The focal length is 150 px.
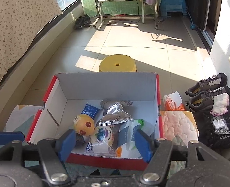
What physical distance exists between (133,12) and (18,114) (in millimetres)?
1755

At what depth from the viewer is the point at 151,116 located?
1.365 feet

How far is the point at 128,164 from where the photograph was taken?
27.9cm

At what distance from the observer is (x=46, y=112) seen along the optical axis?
361 millimetres

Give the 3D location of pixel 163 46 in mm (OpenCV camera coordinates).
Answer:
(441, -421, 1329)

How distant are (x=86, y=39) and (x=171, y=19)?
1.10 metres

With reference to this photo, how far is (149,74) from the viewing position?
0.37 metres

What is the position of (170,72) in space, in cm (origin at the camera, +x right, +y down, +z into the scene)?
(40.5, -15.5, 109.5)

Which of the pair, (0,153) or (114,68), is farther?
(114,68)

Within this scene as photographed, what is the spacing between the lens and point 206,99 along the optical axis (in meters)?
0.74

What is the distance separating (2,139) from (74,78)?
27.8cm

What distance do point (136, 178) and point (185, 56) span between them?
4.423ft

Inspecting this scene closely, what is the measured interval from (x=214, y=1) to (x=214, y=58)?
830 mm

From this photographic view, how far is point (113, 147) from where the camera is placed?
33.6cm

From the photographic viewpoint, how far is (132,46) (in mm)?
1370

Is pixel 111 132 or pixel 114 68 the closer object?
pixel 111 132

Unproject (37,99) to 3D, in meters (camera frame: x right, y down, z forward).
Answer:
(-0.566, 0.044, 1.045)

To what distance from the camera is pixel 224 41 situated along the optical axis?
73.2 centimetres

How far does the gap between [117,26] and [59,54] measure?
0.75m

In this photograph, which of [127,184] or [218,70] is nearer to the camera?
[127,184]

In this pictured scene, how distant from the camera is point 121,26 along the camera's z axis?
5.524ft

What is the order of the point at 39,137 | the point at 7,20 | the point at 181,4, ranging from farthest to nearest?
the point at 181,4
the point at 7,20
the point at 39,137

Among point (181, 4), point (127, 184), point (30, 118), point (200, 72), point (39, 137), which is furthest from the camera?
point (181, 4)
